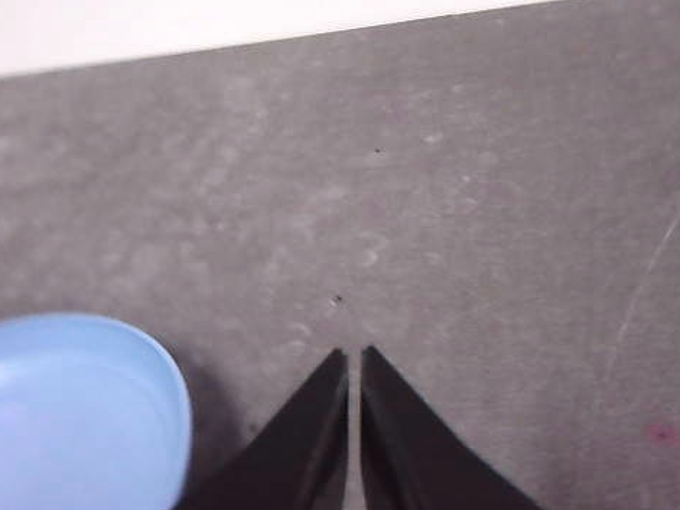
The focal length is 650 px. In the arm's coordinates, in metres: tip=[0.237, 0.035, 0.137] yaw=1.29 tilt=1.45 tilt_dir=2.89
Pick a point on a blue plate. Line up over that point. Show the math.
Blue plate: at (23, 434)
Spot straight below the gripper: below the picture
Gap right in the picture ≈ -0.174 m
Gap up in the picture ≈ 0.115 m
Picture right, in the arm's axes = (cos(yaw), sin(yaw)) = (cos(1.29), sin(1.29)) = (0.277, 0.961)
Picture up, in the arm's axes = (-sin(yaw), cos(yaw)) = (-0.961, 0.277)
Move = gap right × picture right + gap up × picture up = -0.174 × (0.277, 0.961) + 0.115 × (-0.961, 0.277) = (-0.159, -0.135) m
Target = tip + move = (0.237, 0.035) + (-0.159, -0.135) = (0.078, -0.100) m
Distance to move = √((-0.159)² + (-0.135)²) = 0.209 m
Lined up before the move (within 0.02 m)? 0.209 ≥ 0.02, so no
